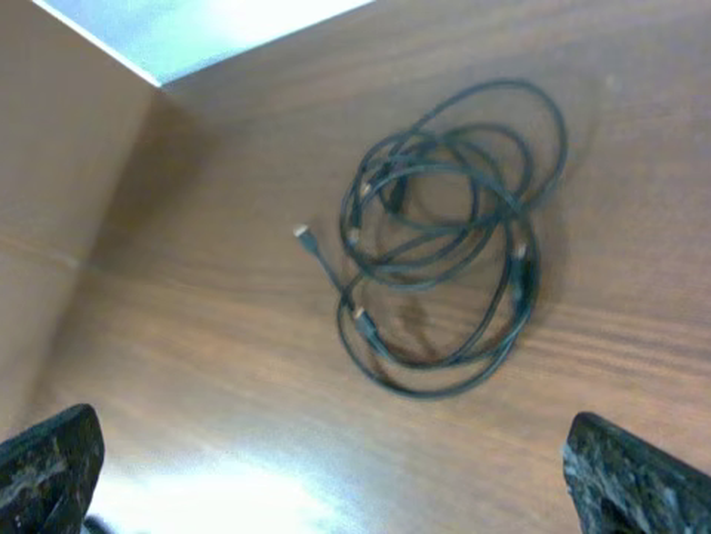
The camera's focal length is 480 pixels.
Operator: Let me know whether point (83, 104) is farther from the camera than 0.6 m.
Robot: yes
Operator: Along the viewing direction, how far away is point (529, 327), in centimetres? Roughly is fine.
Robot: About 36 cm from the camera.
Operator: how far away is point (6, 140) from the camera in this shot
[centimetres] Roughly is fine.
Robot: Depth: 82 cm.
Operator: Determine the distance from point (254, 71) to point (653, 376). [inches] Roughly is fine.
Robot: ~27 in
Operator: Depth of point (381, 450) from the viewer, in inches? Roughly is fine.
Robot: The depth is 16 in.
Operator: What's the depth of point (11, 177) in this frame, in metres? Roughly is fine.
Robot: 0.82 m, roughly.
